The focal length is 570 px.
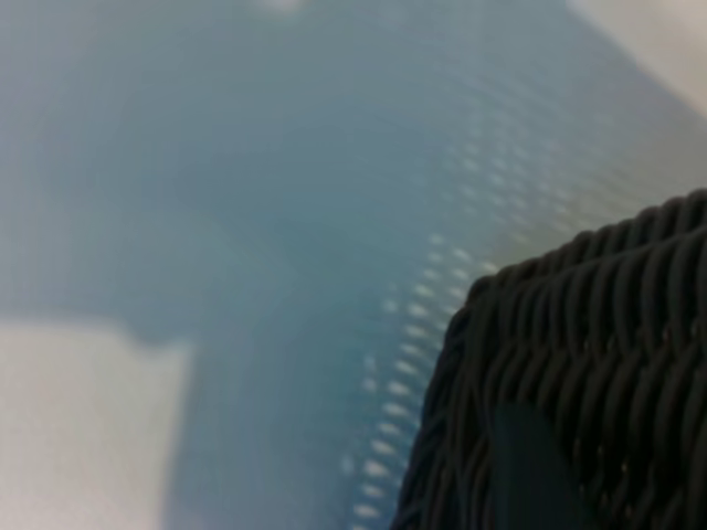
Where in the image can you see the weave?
(619, 332)

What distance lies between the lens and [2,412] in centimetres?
8.5
